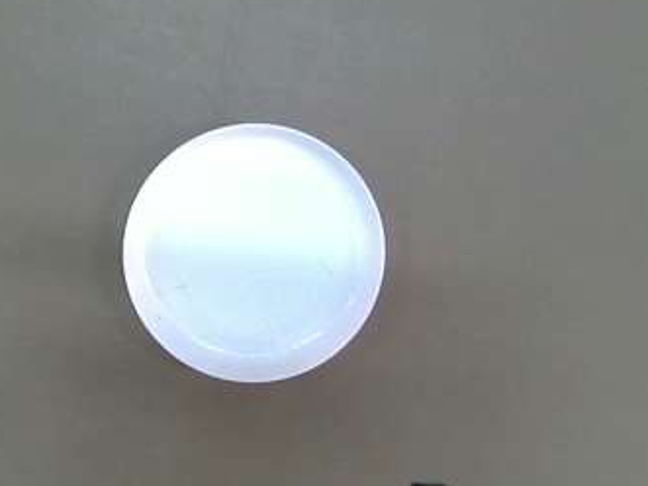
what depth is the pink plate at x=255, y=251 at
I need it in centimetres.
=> 54.6 cm
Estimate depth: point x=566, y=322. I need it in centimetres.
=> 59.0 cm
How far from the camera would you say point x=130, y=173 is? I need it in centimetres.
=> 53.3 cm
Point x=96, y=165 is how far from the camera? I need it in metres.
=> 0.529 m
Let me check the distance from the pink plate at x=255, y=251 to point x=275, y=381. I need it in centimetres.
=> 9.7 cm
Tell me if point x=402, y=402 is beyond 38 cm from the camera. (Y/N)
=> Y
